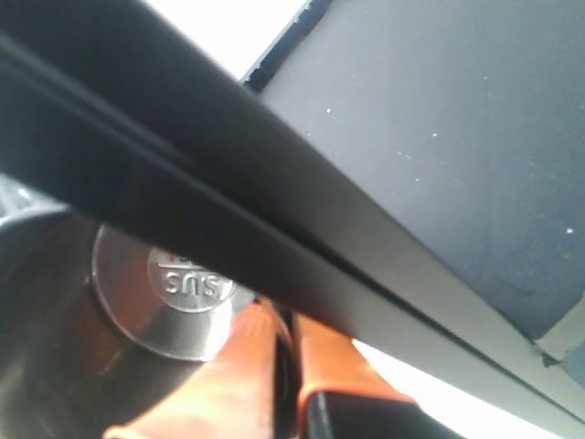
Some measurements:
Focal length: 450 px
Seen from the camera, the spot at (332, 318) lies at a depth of 3.6 inches.
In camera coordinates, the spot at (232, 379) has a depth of 2.9 inches.
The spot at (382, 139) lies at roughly 15.6 inches from the camera.
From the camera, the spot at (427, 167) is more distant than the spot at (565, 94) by 1.9 inches.
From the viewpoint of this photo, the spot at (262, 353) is 3.2 inches away.
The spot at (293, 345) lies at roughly 3.8 inches from the camera.
